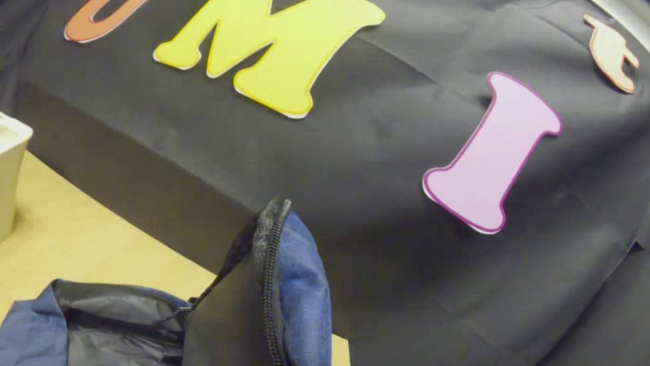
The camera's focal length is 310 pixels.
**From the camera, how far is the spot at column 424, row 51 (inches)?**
About 18.9 inches

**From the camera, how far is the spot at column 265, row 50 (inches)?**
About 19.7 inches

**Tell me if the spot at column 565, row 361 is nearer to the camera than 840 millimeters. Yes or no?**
Yes

